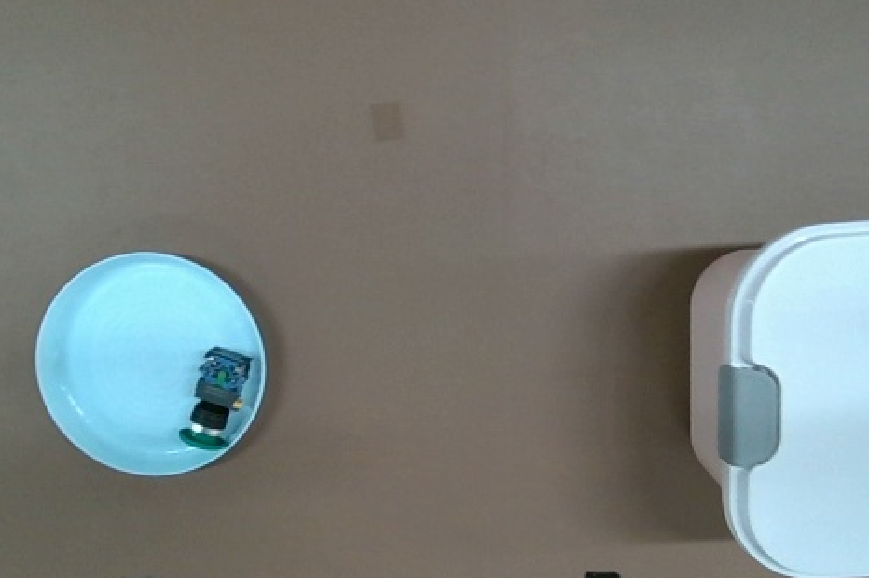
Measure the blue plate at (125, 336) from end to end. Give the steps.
Real span ≈ 18.7 cm
Edge pixels: (36, 364), (265, 364)
Apparent span = 265 - 36 = 229 px
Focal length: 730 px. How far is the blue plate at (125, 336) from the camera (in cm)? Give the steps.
Depth = focal length * real span / apparent span = 730 * 18.7 / 229 = 59.6 cm
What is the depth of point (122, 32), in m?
0.564
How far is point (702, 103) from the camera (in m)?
0.576
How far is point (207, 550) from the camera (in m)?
0.623
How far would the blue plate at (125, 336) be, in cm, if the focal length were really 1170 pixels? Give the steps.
Depth = focal length * real span / apparent span = 1170 * 18.7 / 229 = 95.5 cm
